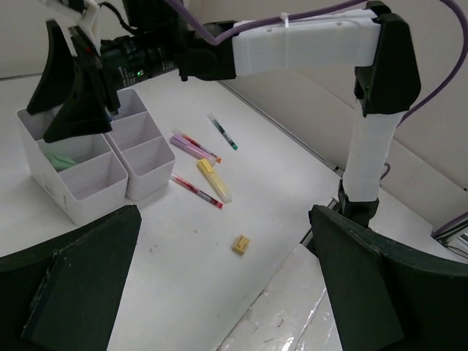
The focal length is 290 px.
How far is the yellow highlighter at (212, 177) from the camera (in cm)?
66.0
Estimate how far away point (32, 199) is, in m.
0.463
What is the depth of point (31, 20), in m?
0.605
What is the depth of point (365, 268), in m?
0.089
